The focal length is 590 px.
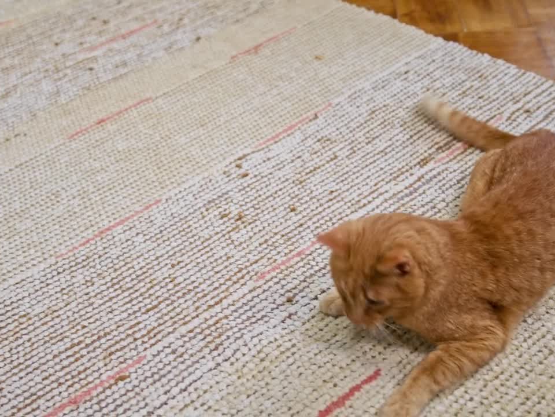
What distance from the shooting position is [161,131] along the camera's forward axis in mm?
1259

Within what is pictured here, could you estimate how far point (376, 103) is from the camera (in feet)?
4.20

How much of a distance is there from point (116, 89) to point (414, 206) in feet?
2.42

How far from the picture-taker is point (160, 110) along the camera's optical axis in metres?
1.30

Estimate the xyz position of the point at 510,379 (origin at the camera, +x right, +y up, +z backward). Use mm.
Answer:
(322, -236, -816)

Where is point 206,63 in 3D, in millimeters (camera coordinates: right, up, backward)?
(-169, 345, -1410)

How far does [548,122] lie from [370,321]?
2.20ft

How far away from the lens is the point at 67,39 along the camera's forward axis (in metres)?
1.50

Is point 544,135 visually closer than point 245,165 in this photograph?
Yes

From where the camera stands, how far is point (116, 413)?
0.82m

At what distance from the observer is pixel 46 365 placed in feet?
2.89

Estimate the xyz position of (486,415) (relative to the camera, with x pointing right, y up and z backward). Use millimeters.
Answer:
(277, -274, -784)

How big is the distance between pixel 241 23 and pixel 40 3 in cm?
57

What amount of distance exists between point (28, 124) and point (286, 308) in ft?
2.45

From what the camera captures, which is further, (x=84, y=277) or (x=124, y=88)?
(x=124, y=88)

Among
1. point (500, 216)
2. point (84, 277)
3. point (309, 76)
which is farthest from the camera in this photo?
point (309, 76)

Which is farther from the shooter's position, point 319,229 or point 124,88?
point 124,88

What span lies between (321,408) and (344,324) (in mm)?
138

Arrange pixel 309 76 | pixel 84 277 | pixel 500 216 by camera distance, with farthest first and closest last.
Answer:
pixel 309 76, pixel 84 277, pixel 500 216

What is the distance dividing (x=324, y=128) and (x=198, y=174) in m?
0.28

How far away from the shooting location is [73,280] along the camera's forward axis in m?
0.99

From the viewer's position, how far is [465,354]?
0.79m

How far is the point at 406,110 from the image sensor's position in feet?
4.13
